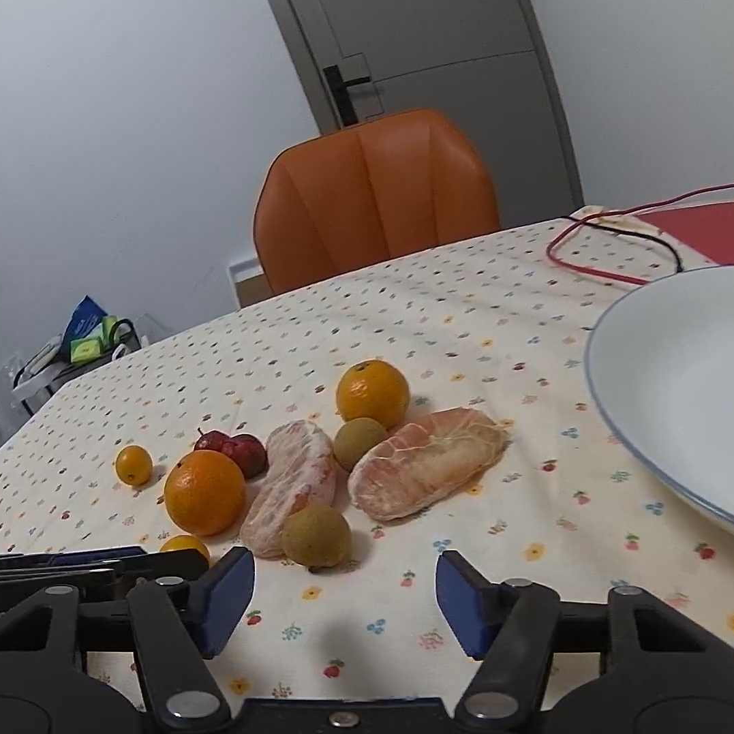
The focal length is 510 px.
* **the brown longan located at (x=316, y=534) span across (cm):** 2.9
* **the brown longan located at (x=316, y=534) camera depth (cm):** 20.0
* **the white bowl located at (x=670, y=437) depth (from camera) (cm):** 18.6
